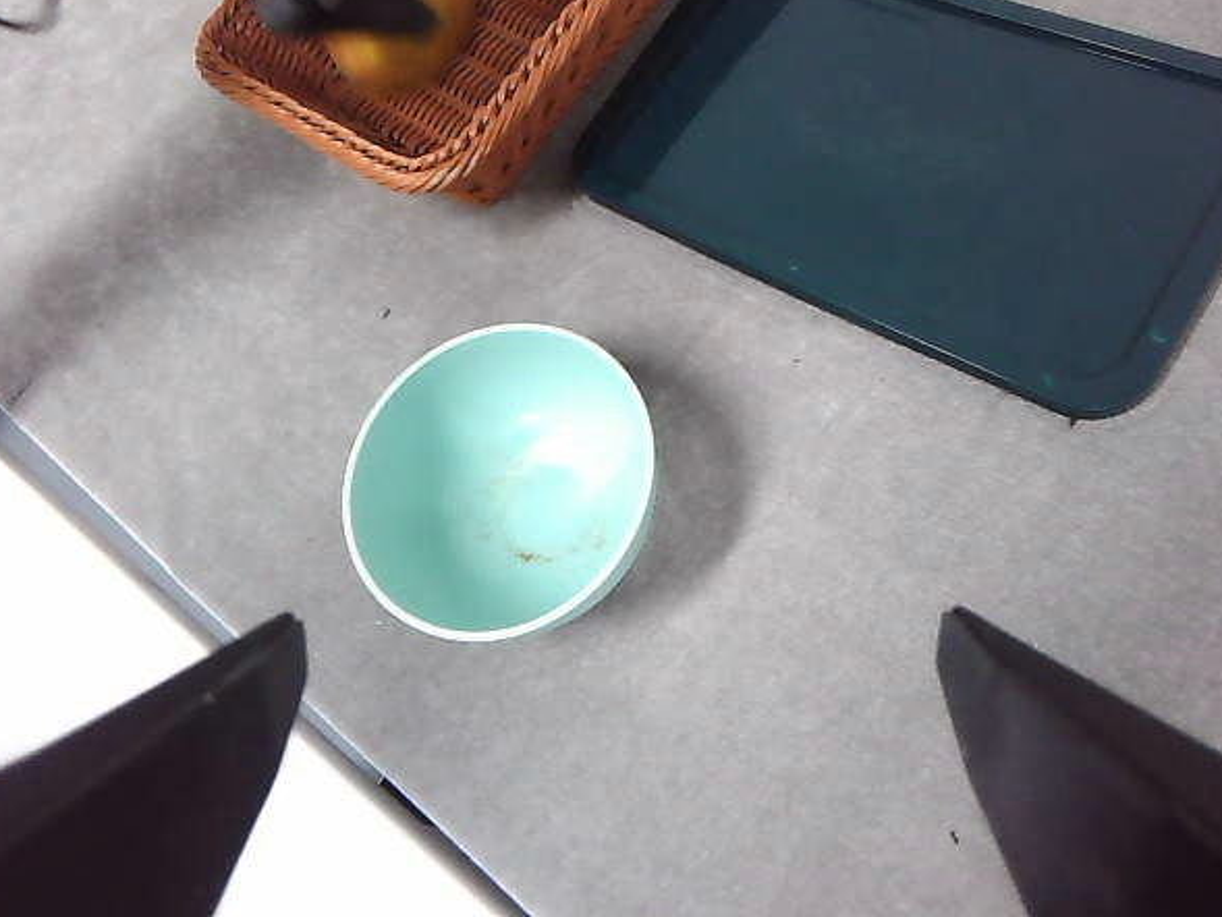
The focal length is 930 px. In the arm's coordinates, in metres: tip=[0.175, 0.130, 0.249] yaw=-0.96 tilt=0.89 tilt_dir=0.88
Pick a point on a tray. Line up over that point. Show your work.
Tray: pixel (938, 169)
Spot straight below the gripper: (827, 798)
Gap right in the picture ≈ 0.069 m
Gap up in the picture ≈ 0.242 m
Picture right, in the arm's axes = (cos(yaw), sin(yaw)) = (cos(-0.96), sin(-0.96)) = (0.574, -0.819)
Picture up, in the arm's axes = (-sin(yaw), cos(yaw)) = (0.819, 0.574)
Move = gap right · picture right + gap up · picture up = 0.069 · (0.574, -0.819) + 0.242 · (0.819, 0.574) = (0.238, 0.082) m
Target = tip + move = (0.175, 0.130) + (0.238, 0.082) = (0.413, 0.212) m
Distance to move = √(0.238² + 0.082²) = 0.252 m
Lined up already (within 0.02 m)? 0.252 ≥ 0.02, so no
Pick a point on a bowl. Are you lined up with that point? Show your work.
Bowl: pixel (496, 482)
Spot straight below the gripper: (827, 798)
Gap right in the picture ≈ -0.125 m
Gap up in the picture ≈ 0.125 m
Picture right, in the arm's axes = (cos(yaw), sin(yaw)) = (cos(-0.96), sin(-0.96)) = (0.574, -0.819)
Picture up, in the arm's axes = (-sin(yaw), cos(yaw)) = (0.819, 0.574)
Move = gap right · picture right + gap up · picture up = -0.125 · (0.574, -0.819) + 0.125 · (0.819, 0.574) = (0.031, 0.174) m
Target = tip + move = (0.175, 0.130) + (0.031, 0.174) = (0.206, 0.304) m
Distance to move = √(0.031² + 0.174²) = 0.177 m
Lined up (within 0.02 m)? 0.177 ≥ 0.02, so no
